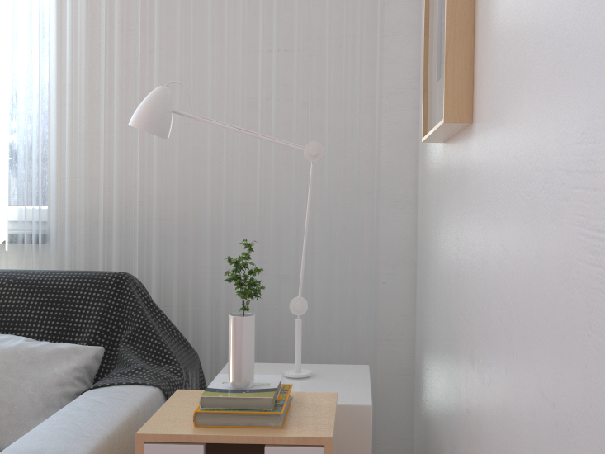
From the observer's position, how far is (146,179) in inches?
92.0

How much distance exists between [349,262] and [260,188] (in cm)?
37

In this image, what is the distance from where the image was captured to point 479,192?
1168 millimetres

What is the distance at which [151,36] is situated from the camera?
2.32 metres

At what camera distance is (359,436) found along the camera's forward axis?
166cm

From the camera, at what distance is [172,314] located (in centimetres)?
235

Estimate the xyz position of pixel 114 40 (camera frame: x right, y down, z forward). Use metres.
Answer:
(-0.59, -0.59, 2.33)

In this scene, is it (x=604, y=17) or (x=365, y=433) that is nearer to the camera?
(x=604, y=17)

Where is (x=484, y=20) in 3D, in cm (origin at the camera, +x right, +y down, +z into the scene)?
(29, -33, 114)

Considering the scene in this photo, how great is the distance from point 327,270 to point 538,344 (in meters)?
1.57

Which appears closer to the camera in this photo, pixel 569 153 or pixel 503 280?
pixel 569 153

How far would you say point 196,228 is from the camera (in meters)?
2.33

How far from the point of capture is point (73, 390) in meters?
1.82

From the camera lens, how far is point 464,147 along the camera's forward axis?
4.40ft

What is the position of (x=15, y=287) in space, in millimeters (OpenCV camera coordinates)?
(-803, 170, 2108)

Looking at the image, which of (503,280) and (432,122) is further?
(432,122)

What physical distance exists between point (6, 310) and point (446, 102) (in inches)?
56.0

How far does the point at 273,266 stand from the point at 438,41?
1116 millimetres

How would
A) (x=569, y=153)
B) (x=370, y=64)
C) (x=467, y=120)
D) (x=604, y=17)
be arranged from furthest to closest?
1. (x=370, y=64)
2. (x=467, y=120)
3. (x=569, y=153)
4. (x=604, y=17)

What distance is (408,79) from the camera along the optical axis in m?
2.35

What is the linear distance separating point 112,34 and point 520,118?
1750mm

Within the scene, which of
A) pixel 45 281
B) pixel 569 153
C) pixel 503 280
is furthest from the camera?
pixel 45 281

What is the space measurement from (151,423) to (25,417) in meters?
0.53
